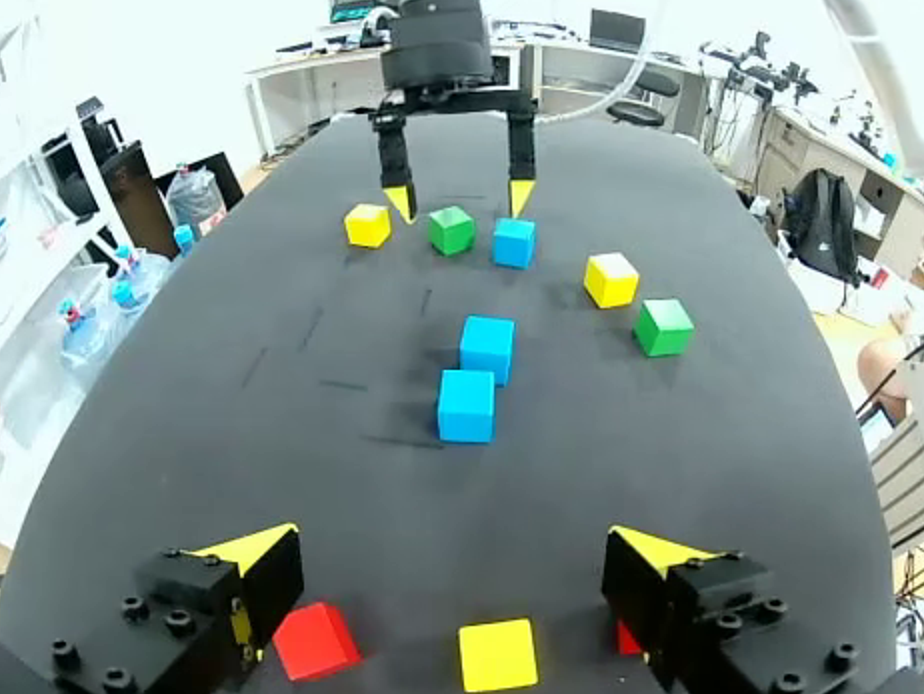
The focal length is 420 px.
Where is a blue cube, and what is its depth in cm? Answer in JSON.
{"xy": [465, 409], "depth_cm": 22.6}
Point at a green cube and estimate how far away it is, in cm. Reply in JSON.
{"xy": [665, 329], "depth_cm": 25.8}
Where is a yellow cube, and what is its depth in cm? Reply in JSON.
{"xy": [497, 651], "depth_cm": 14.8}
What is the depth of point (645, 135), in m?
0.602
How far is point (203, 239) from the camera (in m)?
0.429
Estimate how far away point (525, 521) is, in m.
0.214
